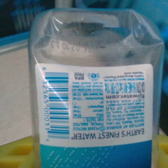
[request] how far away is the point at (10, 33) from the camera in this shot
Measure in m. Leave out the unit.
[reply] 0.615
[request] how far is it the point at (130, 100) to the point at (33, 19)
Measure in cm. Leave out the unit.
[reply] 68.4
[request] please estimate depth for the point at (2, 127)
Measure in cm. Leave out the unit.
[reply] 41.4
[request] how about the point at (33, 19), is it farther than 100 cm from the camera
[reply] No
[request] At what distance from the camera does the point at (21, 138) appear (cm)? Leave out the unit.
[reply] 40.7
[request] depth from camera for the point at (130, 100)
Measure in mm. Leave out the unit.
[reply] 58
